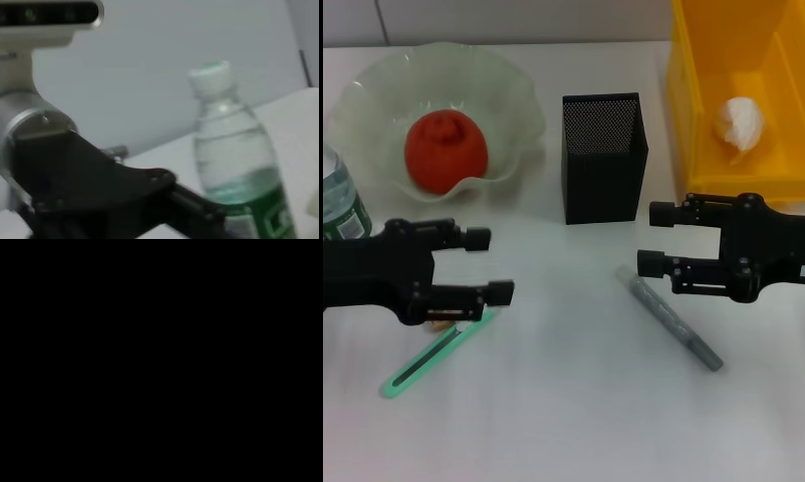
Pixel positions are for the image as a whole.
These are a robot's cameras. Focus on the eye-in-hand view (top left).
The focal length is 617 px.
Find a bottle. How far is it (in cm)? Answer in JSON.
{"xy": [244, 185], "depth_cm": 44.8}
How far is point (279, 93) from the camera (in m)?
0.940
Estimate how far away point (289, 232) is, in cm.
45.9
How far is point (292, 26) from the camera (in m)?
0.933
